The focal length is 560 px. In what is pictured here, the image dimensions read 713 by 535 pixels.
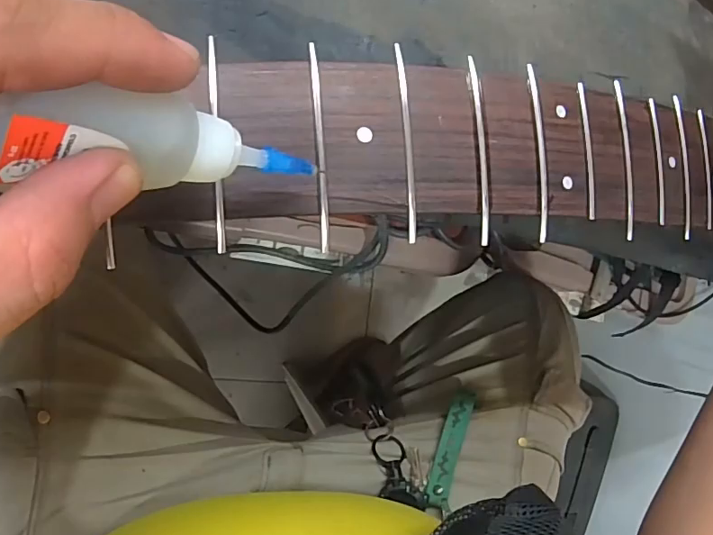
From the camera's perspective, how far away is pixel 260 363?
95.7 cm

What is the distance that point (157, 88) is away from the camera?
0.108 m

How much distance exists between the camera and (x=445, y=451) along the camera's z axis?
440 millimetres

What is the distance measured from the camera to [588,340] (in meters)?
0.886

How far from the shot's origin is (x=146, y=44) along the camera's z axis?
9.8cm

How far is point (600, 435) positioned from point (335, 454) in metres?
0.680

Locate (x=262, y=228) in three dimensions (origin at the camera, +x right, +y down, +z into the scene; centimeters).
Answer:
(-9.2, -3.9, 54.5)

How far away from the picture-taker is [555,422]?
50.1cm

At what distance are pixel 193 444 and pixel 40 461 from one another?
115 millimetres

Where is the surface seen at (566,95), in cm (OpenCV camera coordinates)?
(8.5, -7.2, 20.6)

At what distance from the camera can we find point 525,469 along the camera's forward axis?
1.517 feet

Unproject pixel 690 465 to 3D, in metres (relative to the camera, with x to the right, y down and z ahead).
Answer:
(0.215, 0.115, 0.288)

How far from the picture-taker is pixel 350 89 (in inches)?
6.90

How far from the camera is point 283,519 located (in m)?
0.299

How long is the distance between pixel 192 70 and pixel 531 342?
471mm

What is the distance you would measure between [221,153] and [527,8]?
171 mm
